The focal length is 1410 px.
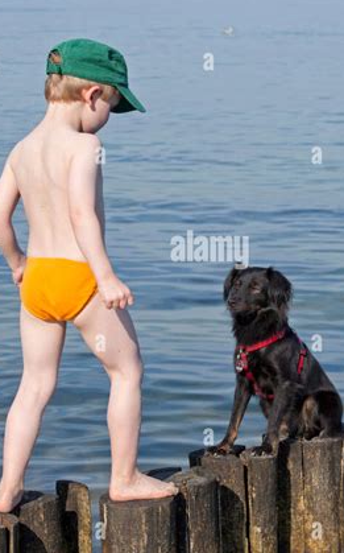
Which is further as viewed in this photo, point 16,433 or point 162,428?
point 162,428

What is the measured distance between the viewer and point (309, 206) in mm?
21286

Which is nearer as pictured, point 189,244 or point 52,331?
point 52,331

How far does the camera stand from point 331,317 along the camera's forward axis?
47.6ft

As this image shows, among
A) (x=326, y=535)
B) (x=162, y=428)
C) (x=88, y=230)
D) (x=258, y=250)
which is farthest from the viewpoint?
(x=258, y=250)

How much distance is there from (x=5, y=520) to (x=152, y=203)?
15417mm

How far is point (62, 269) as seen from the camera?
6101mm

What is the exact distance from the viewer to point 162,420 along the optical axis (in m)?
11.3

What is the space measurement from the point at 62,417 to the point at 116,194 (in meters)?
11.1

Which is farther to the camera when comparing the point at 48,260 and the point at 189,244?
the point at 189,244

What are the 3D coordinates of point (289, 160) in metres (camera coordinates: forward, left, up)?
(26.03, -2.16, 2.14)

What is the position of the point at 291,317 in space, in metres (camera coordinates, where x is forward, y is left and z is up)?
(14.67, -1.25, -0.42)

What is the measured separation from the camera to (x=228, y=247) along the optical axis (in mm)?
18489

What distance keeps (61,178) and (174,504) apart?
152 centimetres

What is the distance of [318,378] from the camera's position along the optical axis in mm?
7472

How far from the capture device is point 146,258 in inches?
684

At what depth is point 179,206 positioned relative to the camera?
21.1 m

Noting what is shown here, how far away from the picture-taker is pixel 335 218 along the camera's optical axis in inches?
804

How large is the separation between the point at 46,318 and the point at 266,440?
1.55m

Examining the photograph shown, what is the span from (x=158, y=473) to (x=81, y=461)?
370 cm

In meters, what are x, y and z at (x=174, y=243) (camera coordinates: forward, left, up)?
(18.15, -0.03, 0.42)

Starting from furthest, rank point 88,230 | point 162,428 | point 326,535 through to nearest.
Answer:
point 162,428, point 326,535, point 88,230

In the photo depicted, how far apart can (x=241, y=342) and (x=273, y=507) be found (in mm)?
954
